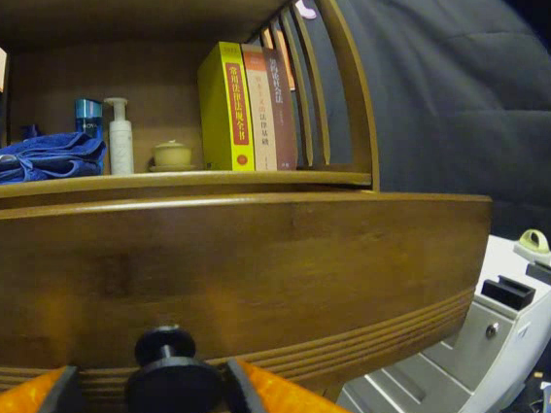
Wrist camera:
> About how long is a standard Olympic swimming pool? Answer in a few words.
50 metres
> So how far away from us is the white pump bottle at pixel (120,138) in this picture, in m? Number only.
0.528
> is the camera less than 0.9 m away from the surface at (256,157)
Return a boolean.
true
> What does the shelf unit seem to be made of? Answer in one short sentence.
It seems to be made of brown wood.
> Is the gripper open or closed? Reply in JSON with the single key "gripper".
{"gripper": "open"}
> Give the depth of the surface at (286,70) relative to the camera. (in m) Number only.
0.552
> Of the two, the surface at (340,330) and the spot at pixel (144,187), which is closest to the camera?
surface at (340,330)
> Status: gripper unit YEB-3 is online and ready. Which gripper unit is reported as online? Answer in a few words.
Unit YEB-3
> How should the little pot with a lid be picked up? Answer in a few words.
Gently, keeping it upright
